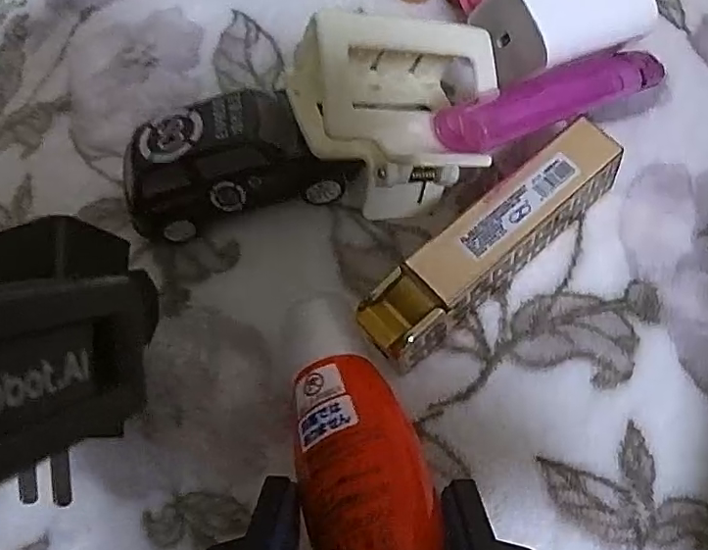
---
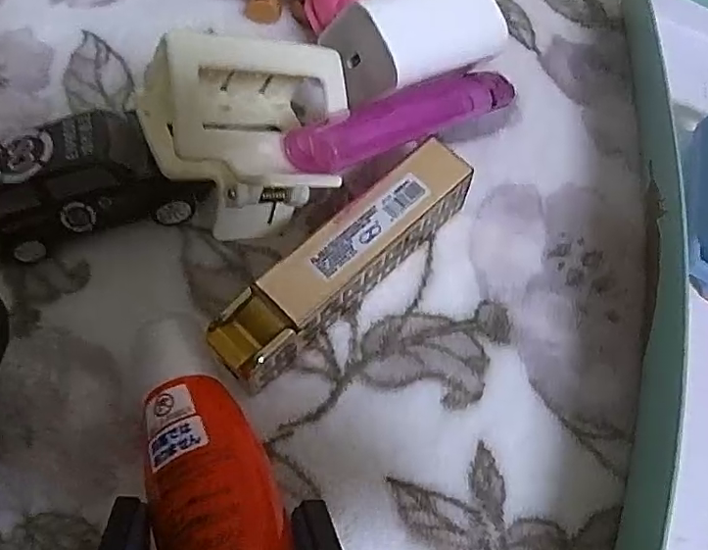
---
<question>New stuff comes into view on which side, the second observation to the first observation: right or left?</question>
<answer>left</answer>
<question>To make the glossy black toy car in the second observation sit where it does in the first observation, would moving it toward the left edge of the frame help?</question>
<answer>no</answer>
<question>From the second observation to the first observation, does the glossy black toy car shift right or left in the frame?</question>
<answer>right</answer>
